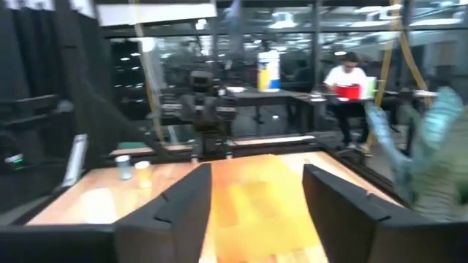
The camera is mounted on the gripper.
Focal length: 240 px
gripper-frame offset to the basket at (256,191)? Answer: 1.2 in right, 10.2 in down, 14.2 in forward.
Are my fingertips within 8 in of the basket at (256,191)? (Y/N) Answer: N.
